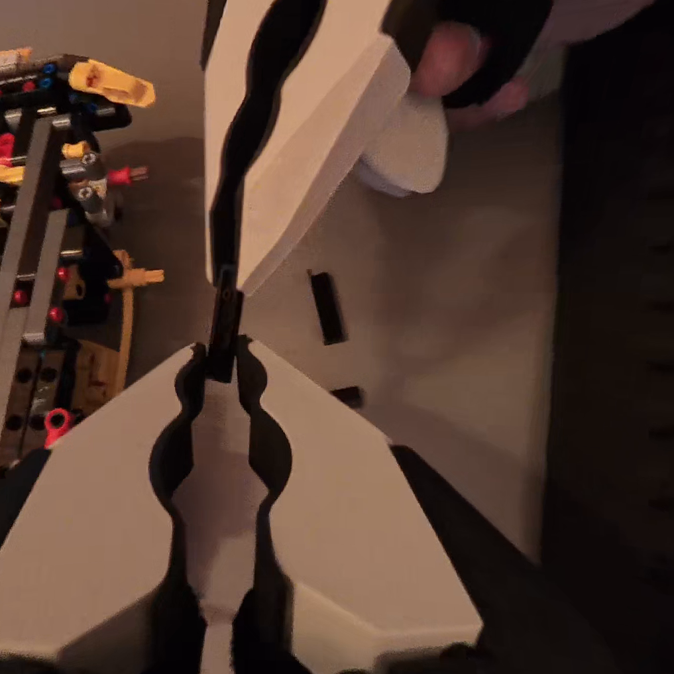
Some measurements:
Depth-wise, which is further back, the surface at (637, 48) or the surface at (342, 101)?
the surface at (637, 48)
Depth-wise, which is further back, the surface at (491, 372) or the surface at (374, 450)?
the surface at (491, 372)
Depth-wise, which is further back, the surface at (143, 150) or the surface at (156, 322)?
the surface at (143, 150)
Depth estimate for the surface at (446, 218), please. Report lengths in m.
roughly 0.245 m
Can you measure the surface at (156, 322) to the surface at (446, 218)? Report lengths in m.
roughly 0.132 m
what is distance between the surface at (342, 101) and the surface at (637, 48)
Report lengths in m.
roughly 0.172 m
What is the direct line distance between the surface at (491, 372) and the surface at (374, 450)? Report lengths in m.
roughly 0.127 m
